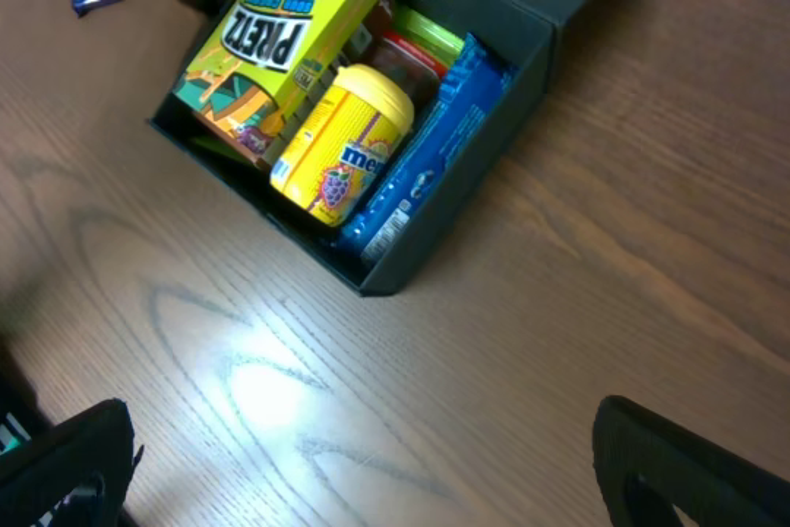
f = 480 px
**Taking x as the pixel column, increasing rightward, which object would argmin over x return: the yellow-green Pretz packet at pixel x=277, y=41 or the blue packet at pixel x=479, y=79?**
the yellow-green Pretz packet

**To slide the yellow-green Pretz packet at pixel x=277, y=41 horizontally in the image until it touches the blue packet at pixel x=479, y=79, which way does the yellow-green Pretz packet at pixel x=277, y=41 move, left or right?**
right

